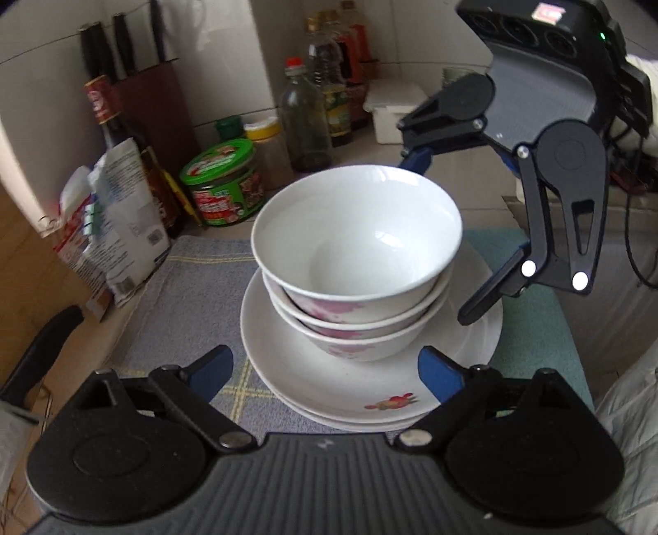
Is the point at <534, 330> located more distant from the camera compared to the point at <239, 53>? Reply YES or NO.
NO

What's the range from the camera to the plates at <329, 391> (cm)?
around 18.2 cm

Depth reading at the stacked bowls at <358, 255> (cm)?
around 19.7 cm

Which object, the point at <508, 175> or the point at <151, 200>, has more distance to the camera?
the point at <508, 175>

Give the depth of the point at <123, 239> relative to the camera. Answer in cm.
around 29.3 cm

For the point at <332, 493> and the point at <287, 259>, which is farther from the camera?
the point at <287, 259>

